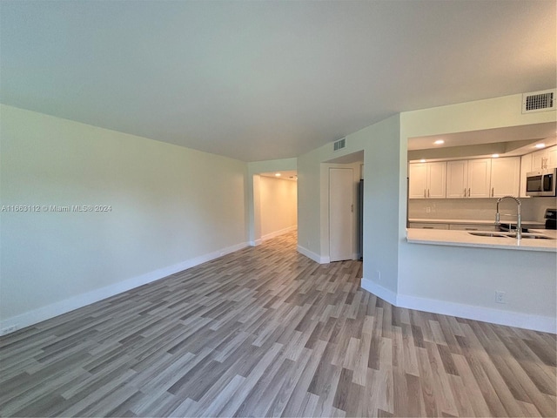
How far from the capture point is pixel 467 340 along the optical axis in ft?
7.35

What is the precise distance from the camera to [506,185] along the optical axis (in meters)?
4.27

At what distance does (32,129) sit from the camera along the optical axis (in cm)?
266

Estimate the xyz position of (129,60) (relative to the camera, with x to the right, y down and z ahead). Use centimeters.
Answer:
(-117, -116, 168)

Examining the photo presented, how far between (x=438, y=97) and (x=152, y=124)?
3708mm

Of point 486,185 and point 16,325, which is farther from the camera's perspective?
point 486,185

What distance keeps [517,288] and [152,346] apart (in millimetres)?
4119

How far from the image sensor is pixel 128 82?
6.55 feet

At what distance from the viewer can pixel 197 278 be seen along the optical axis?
4184 mm

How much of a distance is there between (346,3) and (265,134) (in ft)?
8.38

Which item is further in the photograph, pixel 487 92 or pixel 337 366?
pixel 487 92

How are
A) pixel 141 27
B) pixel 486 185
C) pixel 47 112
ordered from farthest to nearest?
1. pixel 486 185
2. pixel 47 112
3. pixel 141 27

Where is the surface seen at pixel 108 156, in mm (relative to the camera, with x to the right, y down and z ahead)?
(-2704, -837, 3406)

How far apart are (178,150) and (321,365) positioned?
4429 mm

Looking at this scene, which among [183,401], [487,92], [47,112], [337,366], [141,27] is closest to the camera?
[141,27]

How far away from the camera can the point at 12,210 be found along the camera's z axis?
8.35ft

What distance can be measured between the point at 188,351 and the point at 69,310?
2.13m

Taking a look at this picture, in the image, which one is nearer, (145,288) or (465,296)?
(465,296)

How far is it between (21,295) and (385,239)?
4.78 metres

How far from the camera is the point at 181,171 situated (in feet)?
15.0

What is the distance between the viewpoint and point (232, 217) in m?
6.11

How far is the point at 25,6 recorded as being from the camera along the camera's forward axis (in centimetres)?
121

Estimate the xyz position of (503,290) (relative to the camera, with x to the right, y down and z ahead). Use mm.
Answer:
(2639, 954, 2514)
